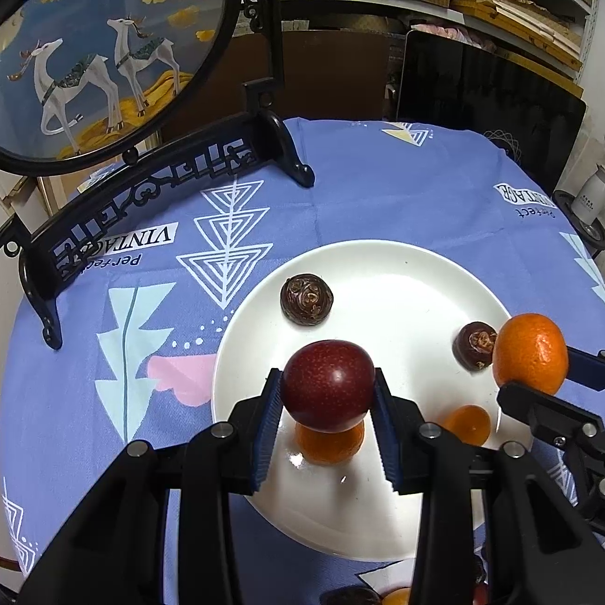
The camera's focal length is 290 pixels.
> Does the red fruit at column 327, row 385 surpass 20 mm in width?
yes
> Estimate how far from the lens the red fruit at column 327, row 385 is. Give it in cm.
9.7 cm
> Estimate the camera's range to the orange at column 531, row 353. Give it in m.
0.100 m
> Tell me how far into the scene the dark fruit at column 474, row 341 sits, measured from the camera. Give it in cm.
21.2 cm
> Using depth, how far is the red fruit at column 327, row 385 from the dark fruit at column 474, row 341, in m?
0.168 m
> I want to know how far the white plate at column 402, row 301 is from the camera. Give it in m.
0.250 m
